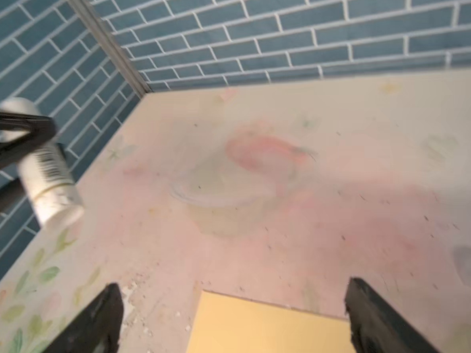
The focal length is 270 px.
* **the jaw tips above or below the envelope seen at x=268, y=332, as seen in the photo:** Above.
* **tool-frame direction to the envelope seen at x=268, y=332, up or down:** Down.
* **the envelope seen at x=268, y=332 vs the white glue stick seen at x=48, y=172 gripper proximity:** The white glue stick.
